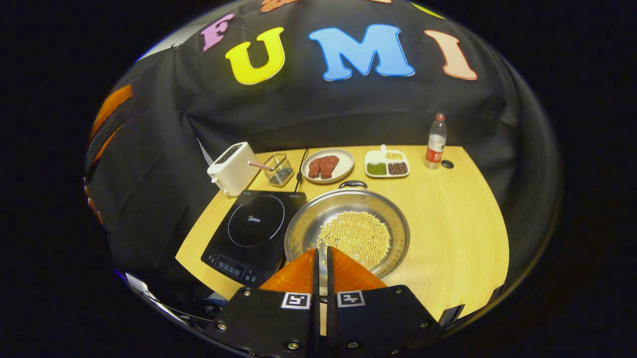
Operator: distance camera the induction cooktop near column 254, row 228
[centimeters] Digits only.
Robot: 39.4
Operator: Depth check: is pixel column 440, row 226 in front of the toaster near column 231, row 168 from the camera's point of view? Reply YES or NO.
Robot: YES
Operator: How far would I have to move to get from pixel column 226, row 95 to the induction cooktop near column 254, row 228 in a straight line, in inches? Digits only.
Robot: 28.6
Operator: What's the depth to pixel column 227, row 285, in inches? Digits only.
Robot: 11.7
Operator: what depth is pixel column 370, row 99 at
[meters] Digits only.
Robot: 0.508
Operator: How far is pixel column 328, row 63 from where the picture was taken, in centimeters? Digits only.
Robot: 42.4
